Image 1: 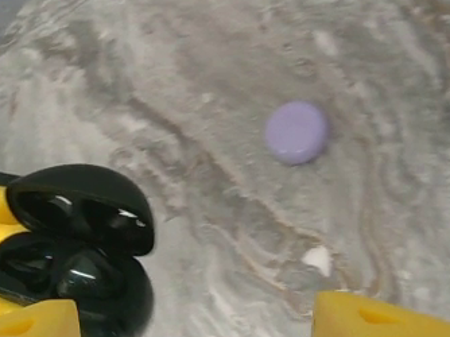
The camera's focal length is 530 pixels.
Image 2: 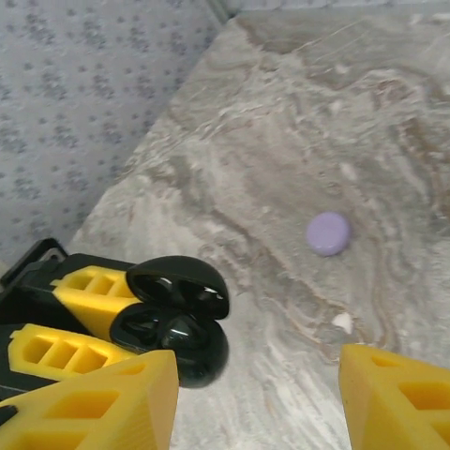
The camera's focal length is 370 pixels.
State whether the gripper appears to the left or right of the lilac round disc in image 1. Left.
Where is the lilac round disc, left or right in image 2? Right.
